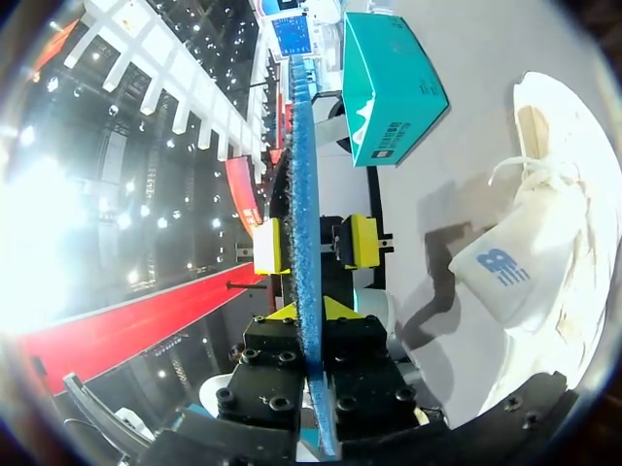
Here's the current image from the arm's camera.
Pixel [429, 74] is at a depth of 257 millimetres.
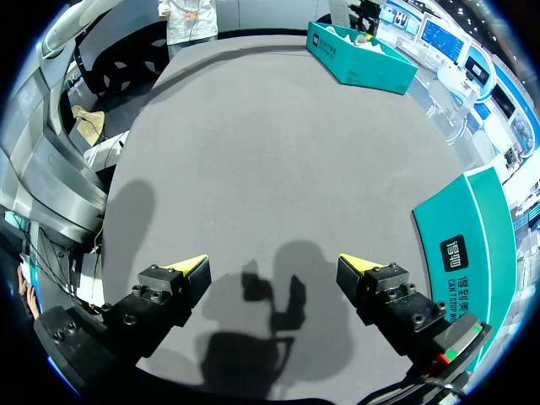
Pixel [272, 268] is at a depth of 229 millimetres.
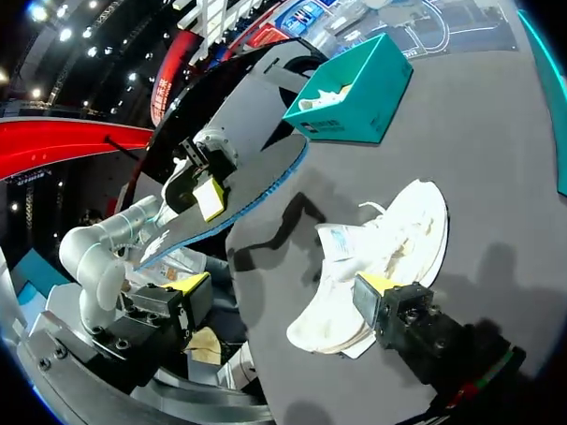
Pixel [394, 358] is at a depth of 186 millimetres.
